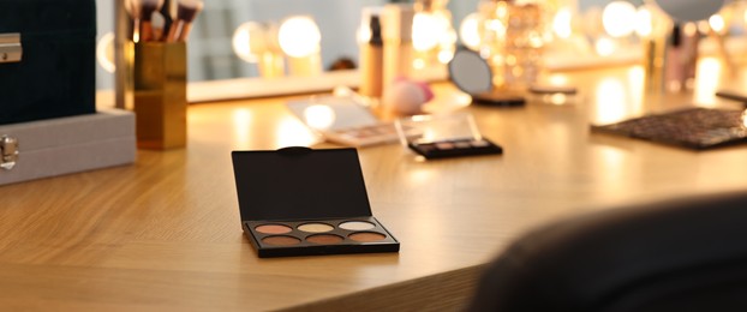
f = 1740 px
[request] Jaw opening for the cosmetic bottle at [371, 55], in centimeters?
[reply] About 3.1cm.
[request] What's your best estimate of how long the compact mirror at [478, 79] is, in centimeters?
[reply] About 11.1cm.
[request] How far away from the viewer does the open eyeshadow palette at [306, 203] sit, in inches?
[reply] About 66.4in.
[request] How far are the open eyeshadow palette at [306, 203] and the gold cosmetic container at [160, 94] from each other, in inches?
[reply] About 14.9in.
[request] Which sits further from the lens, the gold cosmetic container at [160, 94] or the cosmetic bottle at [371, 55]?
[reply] The cosmetic bottle.
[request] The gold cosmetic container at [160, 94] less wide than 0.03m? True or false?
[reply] False.
